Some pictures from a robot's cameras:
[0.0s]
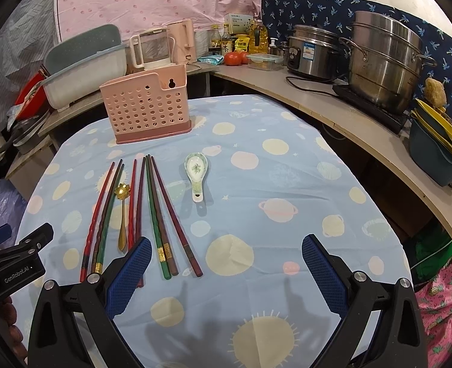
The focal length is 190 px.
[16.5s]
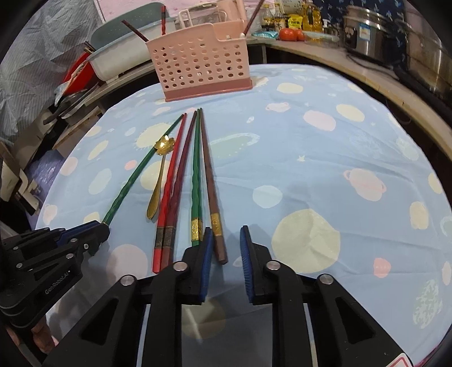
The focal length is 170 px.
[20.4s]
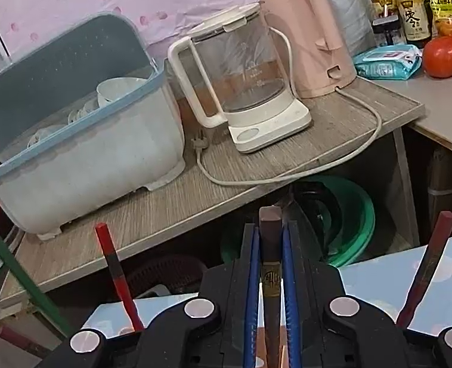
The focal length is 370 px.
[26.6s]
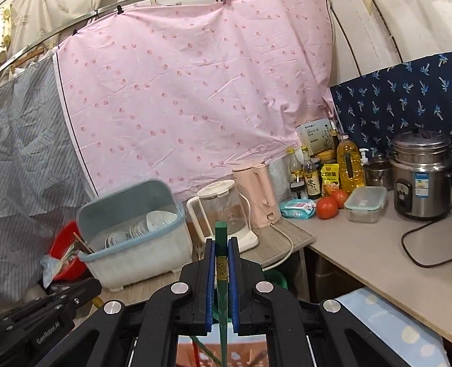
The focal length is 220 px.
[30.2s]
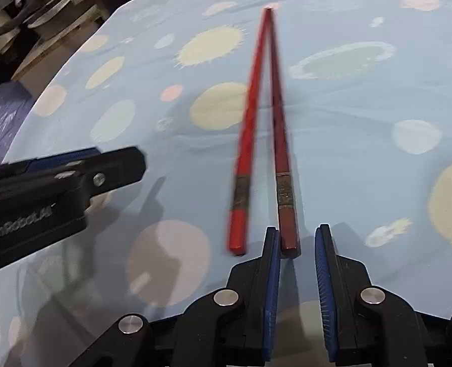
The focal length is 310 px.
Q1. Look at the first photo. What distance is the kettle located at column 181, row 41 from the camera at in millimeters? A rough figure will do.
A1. 680

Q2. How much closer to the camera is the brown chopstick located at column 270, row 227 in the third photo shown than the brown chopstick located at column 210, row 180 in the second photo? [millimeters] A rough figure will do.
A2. 48

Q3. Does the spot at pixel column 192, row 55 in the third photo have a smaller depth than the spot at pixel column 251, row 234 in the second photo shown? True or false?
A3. False

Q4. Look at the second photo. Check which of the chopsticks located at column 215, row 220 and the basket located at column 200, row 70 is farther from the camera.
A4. basket

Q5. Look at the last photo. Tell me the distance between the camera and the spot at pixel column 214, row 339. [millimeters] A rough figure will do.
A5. 67

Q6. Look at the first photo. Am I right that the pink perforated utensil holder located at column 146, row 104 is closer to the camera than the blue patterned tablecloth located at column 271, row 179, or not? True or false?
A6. False

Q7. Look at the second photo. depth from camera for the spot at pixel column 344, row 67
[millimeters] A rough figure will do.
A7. 294

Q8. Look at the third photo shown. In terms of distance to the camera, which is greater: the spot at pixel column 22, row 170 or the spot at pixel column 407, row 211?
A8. spot at pixel column 407, row 211

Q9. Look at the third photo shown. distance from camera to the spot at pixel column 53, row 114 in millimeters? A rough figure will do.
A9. 774

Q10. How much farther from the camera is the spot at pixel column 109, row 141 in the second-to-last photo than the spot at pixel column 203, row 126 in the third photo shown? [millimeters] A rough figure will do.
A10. 112

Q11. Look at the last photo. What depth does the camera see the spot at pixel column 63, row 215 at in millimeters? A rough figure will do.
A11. 92

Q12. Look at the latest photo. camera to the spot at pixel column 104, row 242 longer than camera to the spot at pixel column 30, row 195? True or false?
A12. True

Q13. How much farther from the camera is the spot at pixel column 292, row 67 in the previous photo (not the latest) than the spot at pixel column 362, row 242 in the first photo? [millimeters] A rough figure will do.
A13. 727

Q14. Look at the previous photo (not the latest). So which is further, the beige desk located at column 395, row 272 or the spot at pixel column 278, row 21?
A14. spot at pixel column 278, row 21

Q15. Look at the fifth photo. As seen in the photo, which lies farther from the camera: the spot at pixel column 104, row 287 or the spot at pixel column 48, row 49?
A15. spot at pixel column 48, row 49

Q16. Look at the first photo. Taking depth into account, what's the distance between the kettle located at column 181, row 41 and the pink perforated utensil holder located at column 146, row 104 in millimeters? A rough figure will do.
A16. 630

